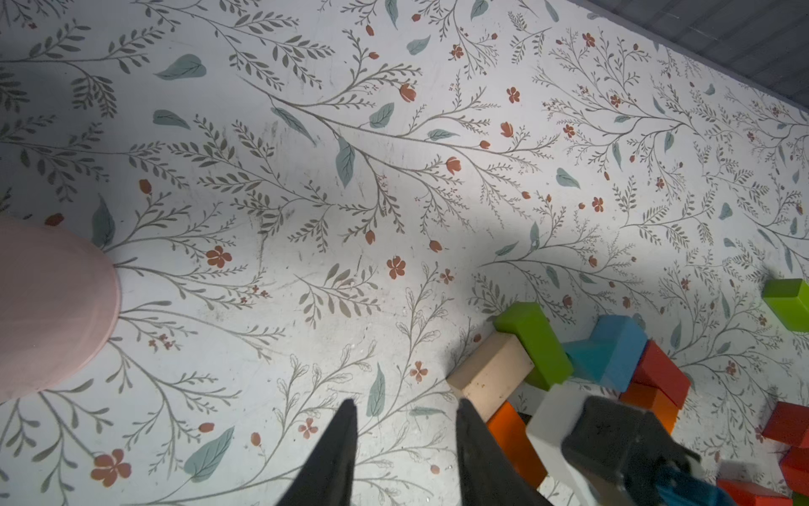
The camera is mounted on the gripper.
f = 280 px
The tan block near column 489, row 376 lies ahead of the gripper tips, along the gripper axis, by 8.5 cm.
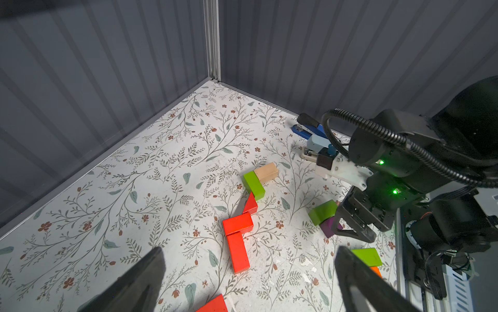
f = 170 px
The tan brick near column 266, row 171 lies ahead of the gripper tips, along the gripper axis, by 31.3 cm.
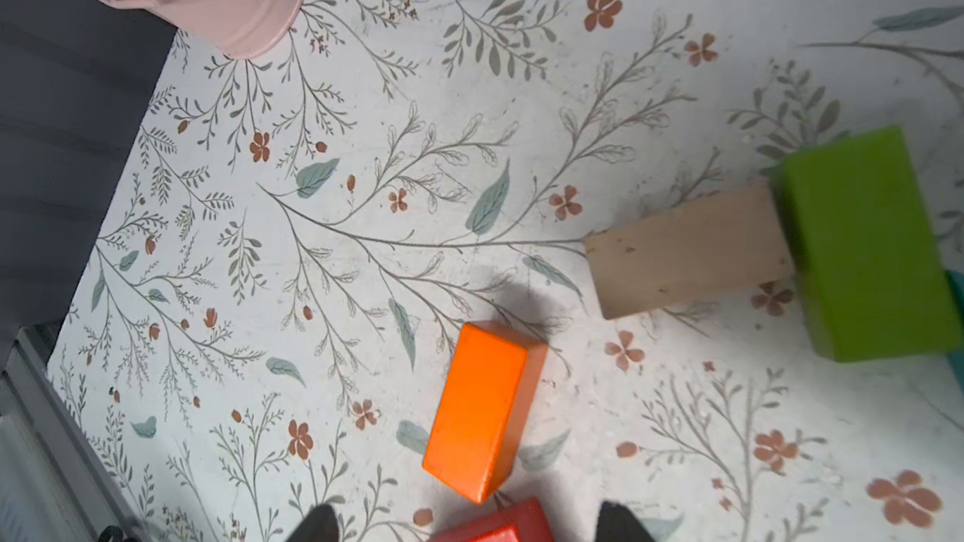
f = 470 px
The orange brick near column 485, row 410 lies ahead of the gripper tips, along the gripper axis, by 7.7 cm.
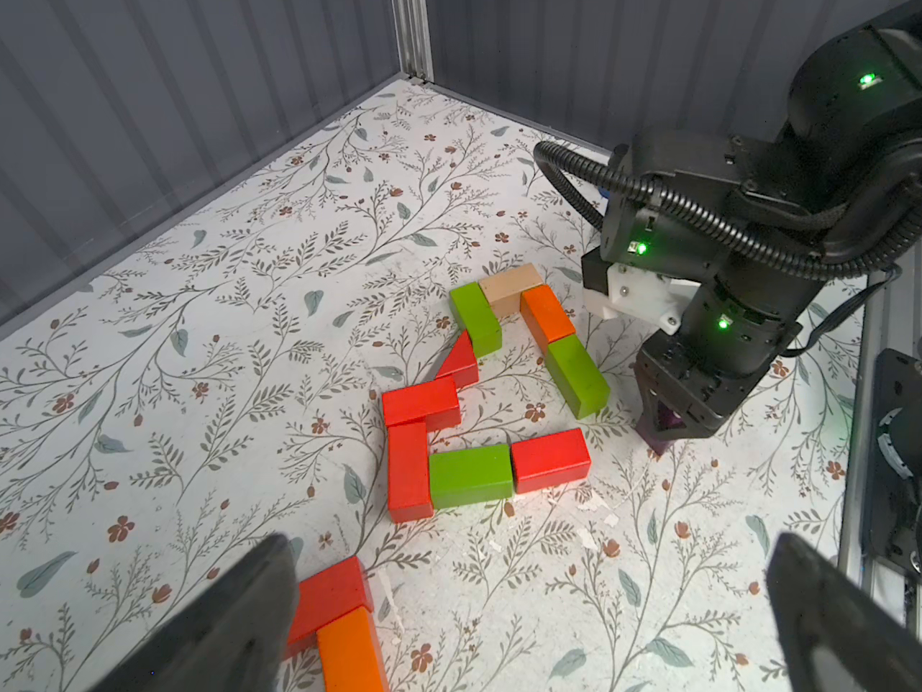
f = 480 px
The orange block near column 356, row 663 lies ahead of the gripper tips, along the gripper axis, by 9.5 cm.
